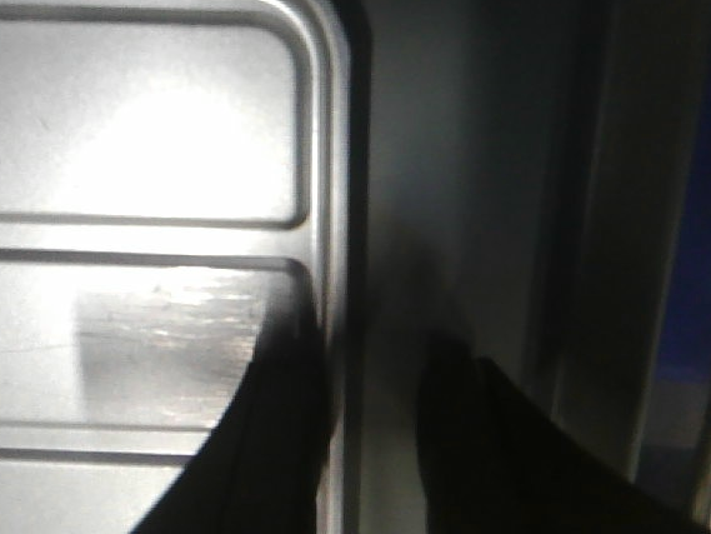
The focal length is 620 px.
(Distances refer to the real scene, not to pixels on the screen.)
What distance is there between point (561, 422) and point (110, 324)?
0.291ft

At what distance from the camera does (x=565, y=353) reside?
11.8cm

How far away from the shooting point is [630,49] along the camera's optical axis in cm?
9.9

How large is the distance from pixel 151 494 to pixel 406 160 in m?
0.086

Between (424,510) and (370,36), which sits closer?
(370,36)

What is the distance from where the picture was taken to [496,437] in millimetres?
88

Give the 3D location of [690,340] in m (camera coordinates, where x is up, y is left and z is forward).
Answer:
(-0.014, -0.062, 0.115)

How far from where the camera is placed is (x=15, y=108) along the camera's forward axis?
4.15 inches

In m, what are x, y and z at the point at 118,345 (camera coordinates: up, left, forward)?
(-0.015, 0.046, 0.121)

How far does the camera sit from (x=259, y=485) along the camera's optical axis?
78 mm

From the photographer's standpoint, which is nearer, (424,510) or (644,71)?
(644,71)

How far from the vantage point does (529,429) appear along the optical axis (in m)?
0.087

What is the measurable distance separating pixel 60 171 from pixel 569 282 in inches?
3.69

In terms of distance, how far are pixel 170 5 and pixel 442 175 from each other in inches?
2.10

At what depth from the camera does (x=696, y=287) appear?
4.42 inches

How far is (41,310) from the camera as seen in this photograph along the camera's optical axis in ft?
0.390

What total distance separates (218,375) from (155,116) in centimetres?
5.0

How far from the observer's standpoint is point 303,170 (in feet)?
0.352

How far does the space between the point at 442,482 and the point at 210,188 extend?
6.2cm

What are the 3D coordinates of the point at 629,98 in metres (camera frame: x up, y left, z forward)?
(0.028, -0.046, 0.102)
